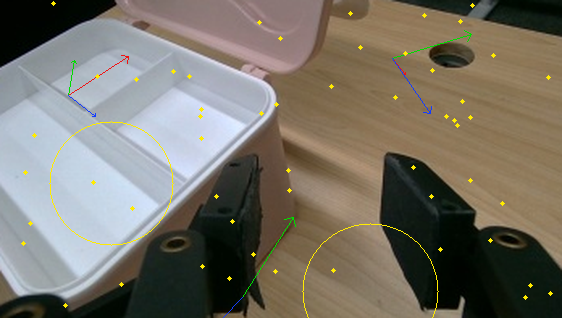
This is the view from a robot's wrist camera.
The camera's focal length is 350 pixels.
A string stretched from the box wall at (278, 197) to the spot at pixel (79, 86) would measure 18.6 centimeters.
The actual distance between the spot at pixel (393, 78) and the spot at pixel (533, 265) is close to 36.2 centimeters.
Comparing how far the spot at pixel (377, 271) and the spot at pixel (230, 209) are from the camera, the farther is the spot at pixel (377, 271).
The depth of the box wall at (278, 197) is 25.4 centimeters.
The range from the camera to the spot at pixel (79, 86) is 28.8 centimeters.
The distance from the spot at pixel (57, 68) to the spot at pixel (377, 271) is 30.5 centimeters.
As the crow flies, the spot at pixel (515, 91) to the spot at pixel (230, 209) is 38.4 centimeters.
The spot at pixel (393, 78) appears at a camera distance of 39.3 centimeters.
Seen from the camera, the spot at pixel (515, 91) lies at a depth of 35.2 centimeters.
